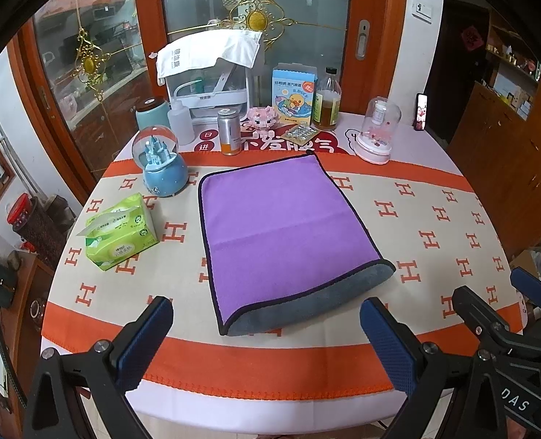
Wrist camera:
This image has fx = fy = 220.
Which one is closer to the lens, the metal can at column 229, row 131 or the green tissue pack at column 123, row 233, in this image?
The green tissue pack
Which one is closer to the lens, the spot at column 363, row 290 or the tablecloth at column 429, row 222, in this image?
The spot at column 363, row 290
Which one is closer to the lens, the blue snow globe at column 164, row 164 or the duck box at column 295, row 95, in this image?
The blue snow globe
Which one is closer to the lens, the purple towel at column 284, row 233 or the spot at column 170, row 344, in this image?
The spot at column 170, row 344
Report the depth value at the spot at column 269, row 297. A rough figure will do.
Roughly 0.32m
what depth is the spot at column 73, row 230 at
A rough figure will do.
Roughly 0.39m
